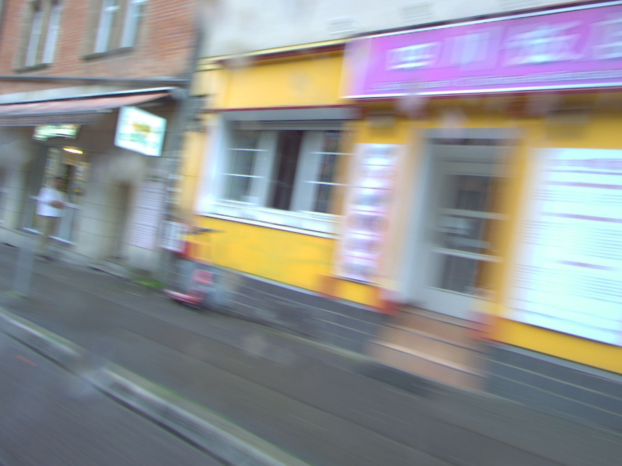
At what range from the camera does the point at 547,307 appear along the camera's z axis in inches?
146

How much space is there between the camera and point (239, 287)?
5.79 meters

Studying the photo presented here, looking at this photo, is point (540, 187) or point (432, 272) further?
point (432, 272)

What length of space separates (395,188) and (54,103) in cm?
889

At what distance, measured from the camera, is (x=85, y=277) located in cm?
753

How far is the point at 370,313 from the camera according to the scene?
4652mm

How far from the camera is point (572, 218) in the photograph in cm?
367

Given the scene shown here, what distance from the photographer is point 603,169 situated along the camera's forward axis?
360cm

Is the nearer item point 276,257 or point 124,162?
point 276,257

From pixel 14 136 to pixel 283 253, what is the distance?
33.2ft

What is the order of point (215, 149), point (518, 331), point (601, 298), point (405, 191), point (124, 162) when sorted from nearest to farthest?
point (601, 298), point (518, 331), point (405, 191), point (215, 149), point (124, 162)

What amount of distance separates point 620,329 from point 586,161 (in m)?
1.52

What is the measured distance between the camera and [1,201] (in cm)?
1136

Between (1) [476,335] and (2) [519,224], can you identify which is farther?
(1) [476,335]

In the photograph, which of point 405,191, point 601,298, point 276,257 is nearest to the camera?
point 601,298

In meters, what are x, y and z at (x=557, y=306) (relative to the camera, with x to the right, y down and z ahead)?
(2.38, 0.69, 3.65)

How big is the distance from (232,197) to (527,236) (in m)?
4.72

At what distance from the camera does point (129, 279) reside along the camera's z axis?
737 cm

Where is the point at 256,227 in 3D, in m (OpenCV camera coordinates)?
(-0.83, -0.08, 5.93)

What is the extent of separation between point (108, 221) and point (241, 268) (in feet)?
13.7

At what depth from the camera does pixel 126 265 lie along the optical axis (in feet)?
24.7

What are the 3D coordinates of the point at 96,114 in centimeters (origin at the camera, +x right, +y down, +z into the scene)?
(-337, -179, 615)

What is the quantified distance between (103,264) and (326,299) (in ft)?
18.9
